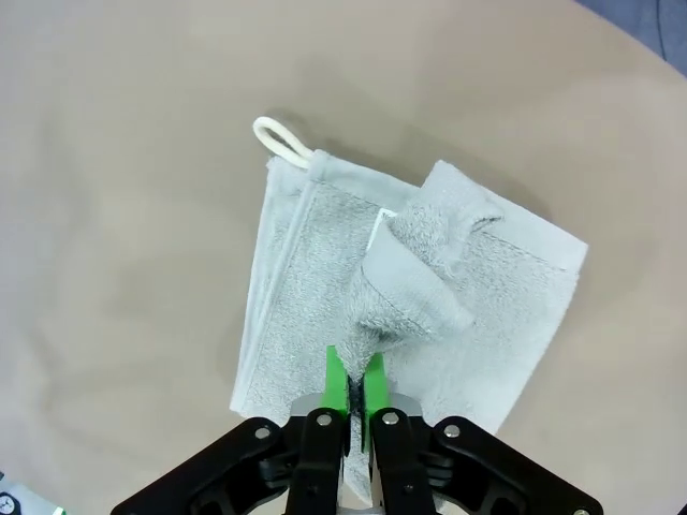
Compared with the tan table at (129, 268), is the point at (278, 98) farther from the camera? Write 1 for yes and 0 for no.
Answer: 0
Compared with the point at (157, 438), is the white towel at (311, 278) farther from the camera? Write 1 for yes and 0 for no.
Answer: 0
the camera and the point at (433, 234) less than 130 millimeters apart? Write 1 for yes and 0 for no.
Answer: 0
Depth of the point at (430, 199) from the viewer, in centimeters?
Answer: I'd estimate 16 centimeters.
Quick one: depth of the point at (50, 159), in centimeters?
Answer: 20 centimeters, roughly.
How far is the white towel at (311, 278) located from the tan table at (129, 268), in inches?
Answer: It's about 5 inches.
